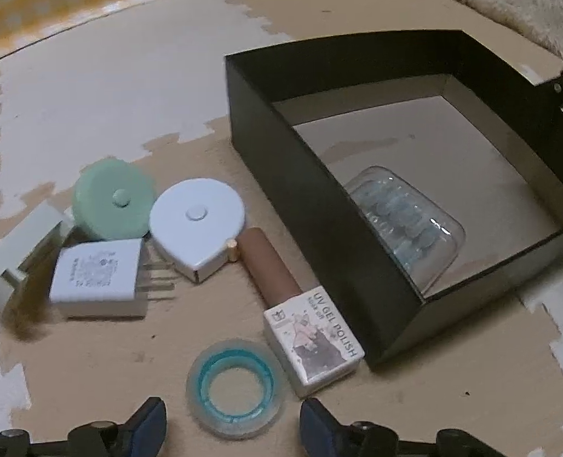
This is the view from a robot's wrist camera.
Depth check: which is nearer the camera, the spot at x=331, y=71 or the spot at x=334, y=220?
The spot at x=334, y=220
Depth comparison between the spot at x=273, y=212 and the spot at x=425, y=64: which is farther?
The spot at x=425, y=64
I'd like to know which is nearer the camera: the spot at x=367, y=376 or the spot at x=361, y=201.
The spot at x=367, y=376
what is distance of the spot at x=231, y=57 to the camera
22.0 cm
Say how far the spot at x=273, y=212 is from the spot at x=425, y=64.
17.9 cm
The spot at x=334, y=220 to the spot at x=331, y=71, how far?
14.0 cm
